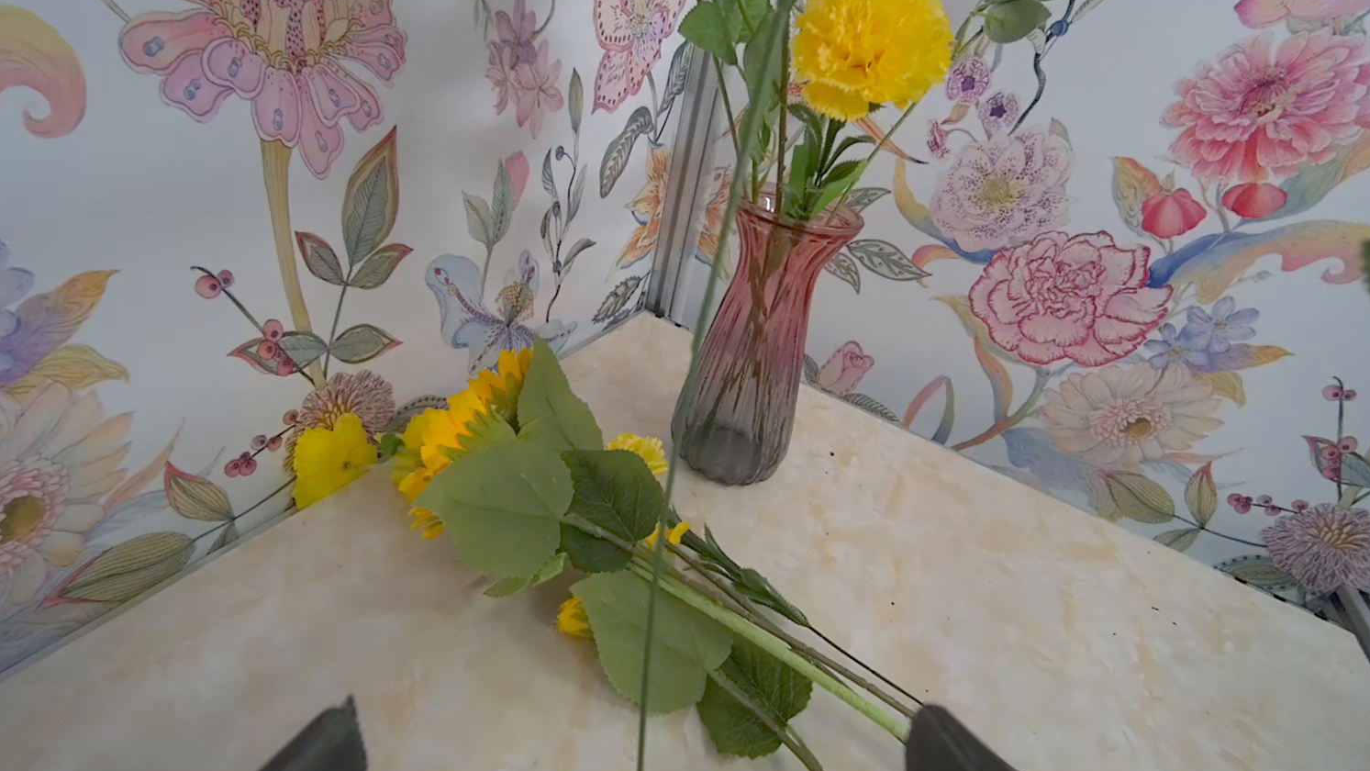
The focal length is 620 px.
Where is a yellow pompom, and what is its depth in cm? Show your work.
Position in the image: (868, 34)
Endpoints: (792, 58), (949, 19)
Size in pixels = √((949 - 792)² + (58 - 19)²) = 162 px
Real size ≈ 7.0 cm
Depth = focal length · real size / size in pixels = 620 · 7.0 / 162 = 26.8 cm
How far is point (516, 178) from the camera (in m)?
0.512
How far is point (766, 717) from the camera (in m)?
0.329
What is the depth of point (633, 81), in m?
0.603
